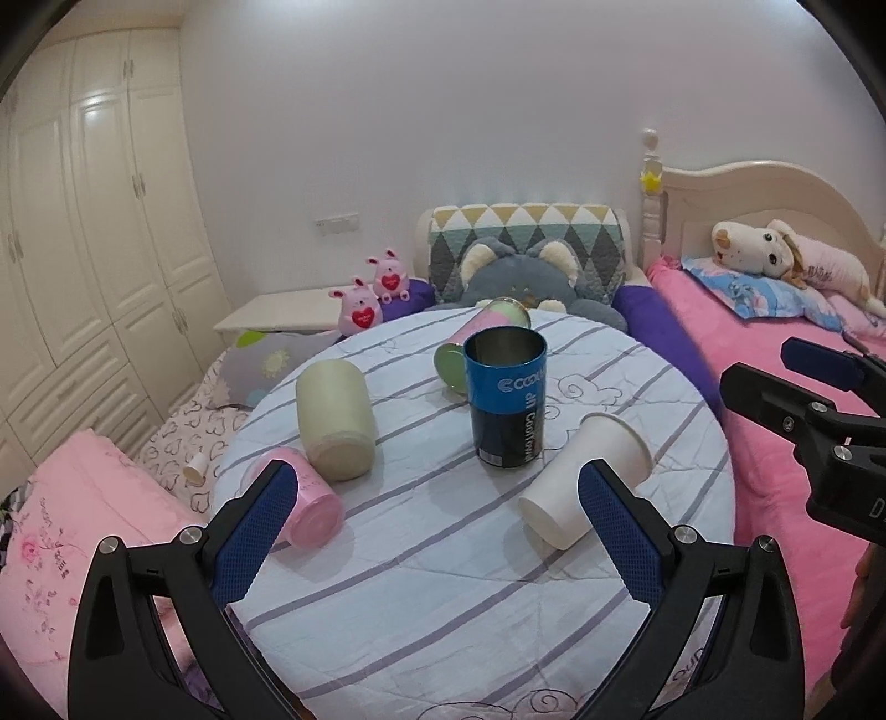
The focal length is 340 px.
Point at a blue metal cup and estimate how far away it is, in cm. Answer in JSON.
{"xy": [507, 396], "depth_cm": 24.0}
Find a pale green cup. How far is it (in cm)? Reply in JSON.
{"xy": [335, 418], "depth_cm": 27.9}
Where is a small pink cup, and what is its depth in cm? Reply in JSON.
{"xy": [310, 507], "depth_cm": 21.3}
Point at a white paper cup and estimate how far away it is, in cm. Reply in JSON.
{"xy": [564, 491], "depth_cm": 19.4}
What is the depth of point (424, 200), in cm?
120.4
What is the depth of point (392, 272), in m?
0.990
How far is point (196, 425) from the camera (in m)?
1.061
